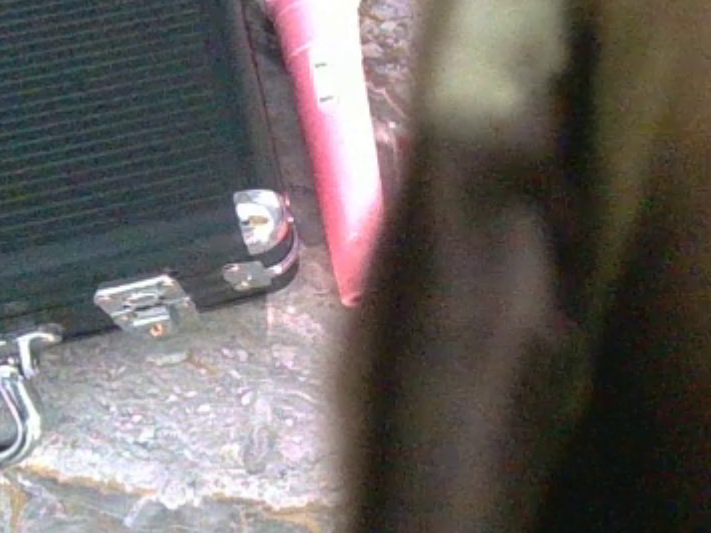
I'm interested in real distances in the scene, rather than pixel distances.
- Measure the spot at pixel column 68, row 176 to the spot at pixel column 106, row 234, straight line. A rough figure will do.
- About 1 inch.
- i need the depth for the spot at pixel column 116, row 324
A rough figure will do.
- About 11 inches.
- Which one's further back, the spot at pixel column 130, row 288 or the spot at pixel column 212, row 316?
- The spot at pixel column 212, row 316.
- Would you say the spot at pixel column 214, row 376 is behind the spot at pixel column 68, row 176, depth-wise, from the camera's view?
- Yes.
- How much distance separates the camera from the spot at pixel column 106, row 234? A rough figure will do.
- About 10 inches.
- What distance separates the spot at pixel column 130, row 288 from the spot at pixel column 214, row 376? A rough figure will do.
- About 2 inches.
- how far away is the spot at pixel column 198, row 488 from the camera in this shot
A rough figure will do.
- About 11 inches.
